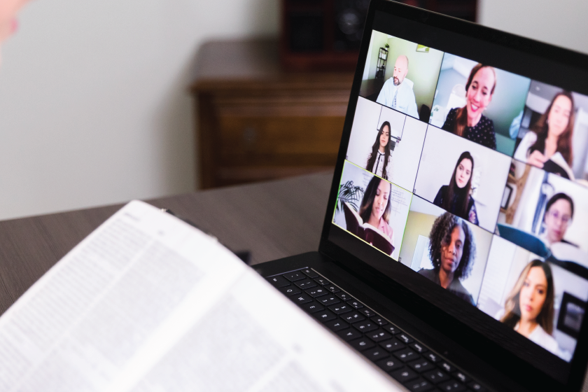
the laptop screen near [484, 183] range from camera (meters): 0.73
